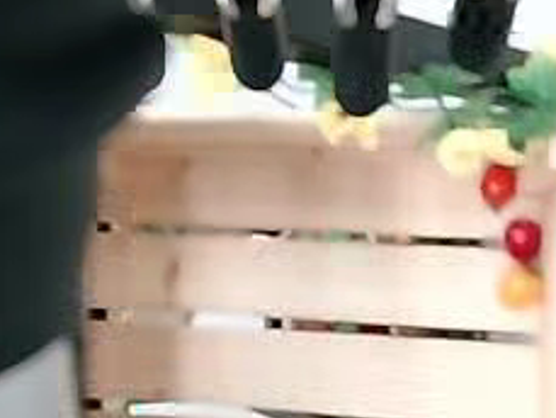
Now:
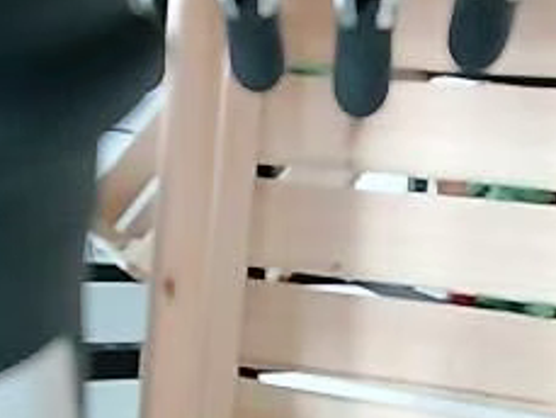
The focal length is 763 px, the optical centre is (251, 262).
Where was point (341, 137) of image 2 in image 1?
[160, 285]
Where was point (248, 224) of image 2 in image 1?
[86, 362]
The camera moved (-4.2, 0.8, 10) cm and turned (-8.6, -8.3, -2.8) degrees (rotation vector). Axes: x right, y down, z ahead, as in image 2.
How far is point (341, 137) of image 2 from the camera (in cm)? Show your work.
Same point in image 1: (160, 285)
Lens distortion: small
Corrected for the turn = (160, 285) rotated by (8.6, 8.3, 2.8) degrees = (273, 168)
Shift in x = 273 - 341 = -68 px
Pixels from centre = 273 - 251 = 22 px
Depth = (focal length * move right - pixels from centre * move ahead) / shift = (763 * (-4.2) - 22 * 10) / (-68) = (-3204.6 - 220) / (-68) = -3424.6 / (-68) = 50.4 cm
